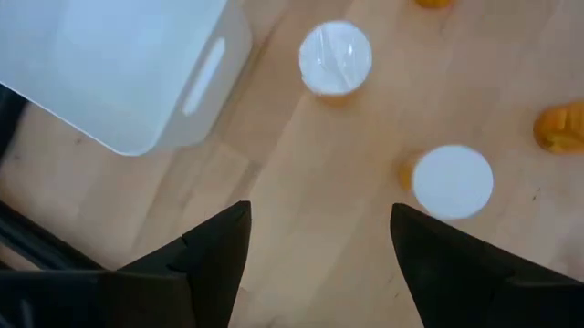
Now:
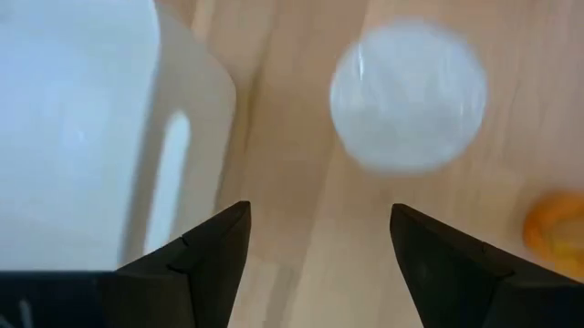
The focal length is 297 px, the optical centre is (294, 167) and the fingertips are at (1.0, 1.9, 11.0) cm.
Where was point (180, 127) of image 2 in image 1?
[220, 45]
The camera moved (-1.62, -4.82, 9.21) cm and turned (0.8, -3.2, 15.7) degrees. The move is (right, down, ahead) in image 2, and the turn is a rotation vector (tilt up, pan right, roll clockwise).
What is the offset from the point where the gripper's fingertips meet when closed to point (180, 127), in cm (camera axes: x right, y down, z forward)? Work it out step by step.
Match in image 1: (220, 45)
Lens distortion: small
With the camera's turn undone = (220, 45) rotated by (-0.8, 3.2, -15.7) degrees = (209, 73)
Parallax in y = 73 − 127 = -54 px
Pixels from centre = 73 − 167 = -94 px
Depth = (focal length × move down − pixels from centre × move ahead) ÷ parallax = (297 × (-4.82) − (-94) × 9.21) ÷ (-54) = (-1431.54 − (-865.74)) ÷ (-54) = -565.8 ÷ (-54) = 10.5 cm
Right of the camera = (x − centre x) × depth ÷ focal length = (180 − 294) × 10.5 ÷ 297 = -4.0 cm
Down from the camera = (y − centre y) × depth ÷ focal length = (127 − 167) × 10.5 ÷ 297 = -1.4 cm
From the fingertips = (right, down, depth) − fingertips = (-4.0, -1.4, 10.5) − (1.0, 1.9, 11.0) = (-5.0, -3.3, -0.5) cm
Is that point where the fingertips would close? no
